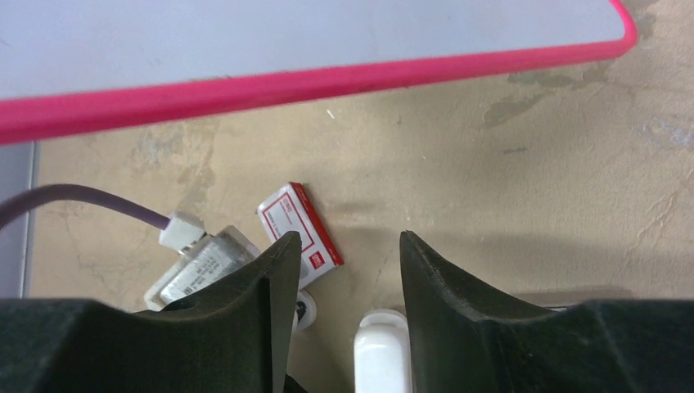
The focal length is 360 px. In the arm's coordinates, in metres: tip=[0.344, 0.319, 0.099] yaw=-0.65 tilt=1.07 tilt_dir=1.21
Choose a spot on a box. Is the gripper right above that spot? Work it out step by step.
Box: pixel (285, 212)
Spot straight below the gripper: (415, 237)
Error right in the image ≈ -0.087 m
Error up in the image ≈ 0.019 m
Image right, in the arm's axes = (cos(yaw), sin(yaw)) = (cos(-0.65), sin(-0.65)) = (0.796, -0.605)
Image up, in the arm's axes = (-sin(yaw), cos(yaw)) = (0.605, 0.796)
Move = error right · image right + error up · image up = -0.087 · (0.796, -0.605) + 0.019 · (0.605, 0.796) = (-0.058, 0.068) m
Target = tip + move = (0.344, 0.319) + (-0.058, 0.068) = (0.286, 0.387) m
Length of the move = √((-0.058)² + 0.068²) = 0.089 m
Lined up (within 0.02 m)? 0.089 ≥ 0.02, so no
